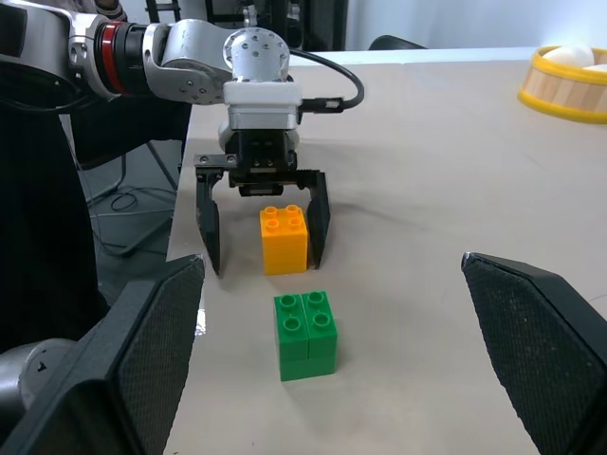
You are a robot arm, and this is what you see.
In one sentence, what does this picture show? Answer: It shows a robot gripper with its fingers around an orange toy block on a pale table, seen from a camera on another gripper, with green toy blocks nearby.
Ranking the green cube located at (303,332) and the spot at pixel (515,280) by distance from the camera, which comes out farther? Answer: The green cube located at (303,332)
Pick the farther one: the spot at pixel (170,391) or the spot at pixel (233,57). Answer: The spot at pixel (233,57)
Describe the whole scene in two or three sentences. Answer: A robot arm with a black two-fingered gripper reaches over a pale tabletop, with an orange toy block between its fingers. Green toy blocks stand on the table in front of it, and a round container with yellow rims and white items inside sits in the far right corner. The dark fingers of the gripper carrying the camera show at the left and right edges.
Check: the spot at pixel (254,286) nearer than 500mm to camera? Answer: Yep
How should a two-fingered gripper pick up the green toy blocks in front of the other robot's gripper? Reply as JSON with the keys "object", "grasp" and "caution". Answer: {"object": "green toy blocks", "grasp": "Close the fingers on opposite flat sides, below the studs, so that the two halves are pressed together across the seam.", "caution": "The seam suggests there may be two separate pieces, so grip both together and keep clear of the other robot's gripper."}
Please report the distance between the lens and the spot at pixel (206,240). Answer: 264mm
